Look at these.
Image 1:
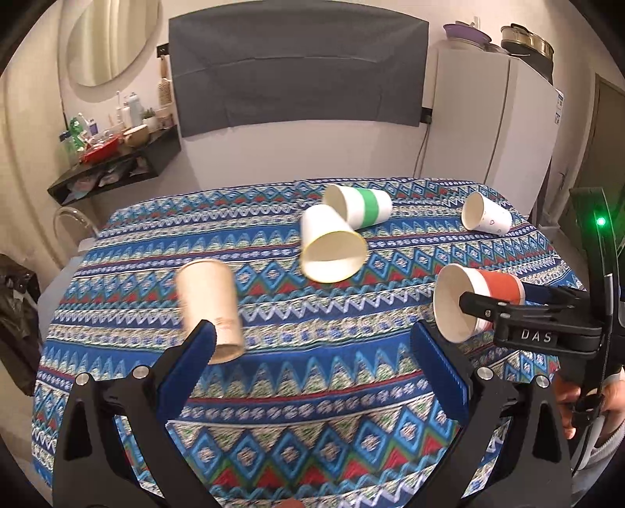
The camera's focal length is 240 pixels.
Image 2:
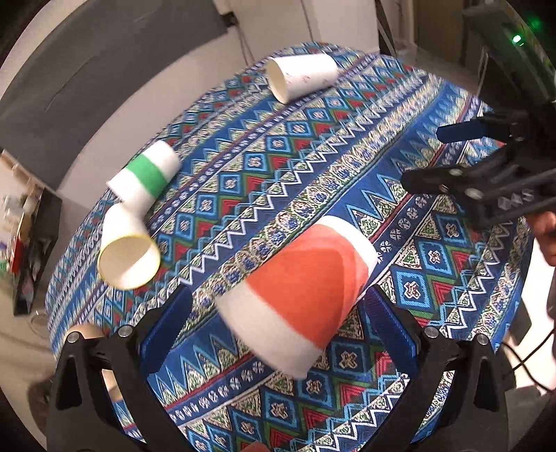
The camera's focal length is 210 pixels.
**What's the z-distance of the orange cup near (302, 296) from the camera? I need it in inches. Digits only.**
4.1

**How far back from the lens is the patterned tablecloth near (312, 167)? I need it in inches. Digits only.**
8.4

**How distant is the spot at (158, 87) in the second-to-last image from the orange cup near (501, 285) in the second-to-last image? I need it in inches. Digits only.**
49.0

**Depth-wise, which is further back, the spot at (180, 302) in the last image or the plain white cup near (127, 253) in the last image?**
plain white cup near (127, 253) in the last image

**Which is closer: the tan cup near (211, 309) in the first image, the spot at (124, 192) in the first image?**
tan cup near (211, 309) in the first image

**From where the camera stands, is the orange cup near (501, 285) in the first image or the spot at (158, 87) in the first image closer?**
orange cup near (501, 285) in the first image

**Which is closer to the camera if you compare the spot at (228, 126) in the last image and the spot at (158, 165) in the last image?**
spot at (158, 165) in the last image

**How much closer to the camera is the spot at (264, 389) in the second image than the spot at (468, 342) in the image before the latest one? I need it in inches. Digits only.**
3.3

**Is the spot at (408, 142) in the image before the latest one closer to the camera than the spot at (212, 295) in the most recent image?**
No.

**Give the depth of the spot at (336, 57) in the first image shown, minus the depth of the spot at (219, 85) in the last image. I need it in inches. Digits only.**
16.2

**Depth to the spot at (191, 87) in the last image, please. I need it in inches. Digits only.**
32.3

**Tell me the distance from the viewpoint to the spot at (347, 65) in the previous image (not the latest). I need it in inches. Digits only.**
31.1

